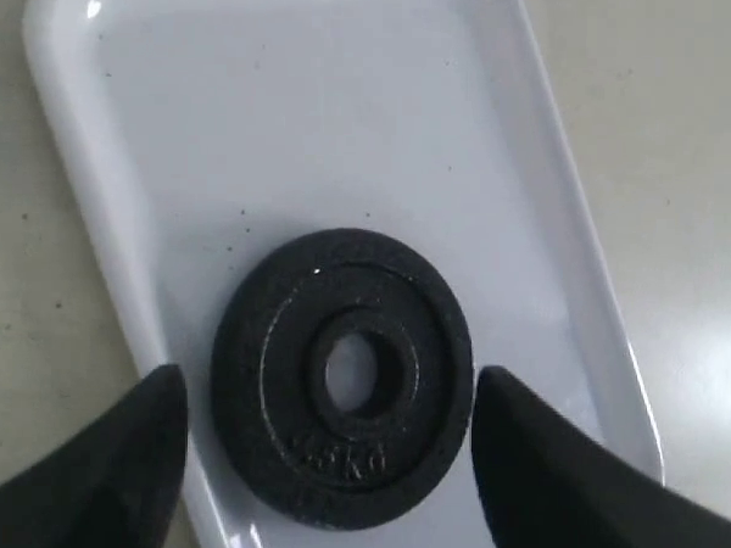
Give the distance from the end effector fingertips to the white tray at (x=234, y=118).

Roughly 11.2 centimetres.

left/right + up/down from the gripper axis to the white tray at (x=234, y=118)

3.3 centimetres to the left and 4.2 centimetres up.

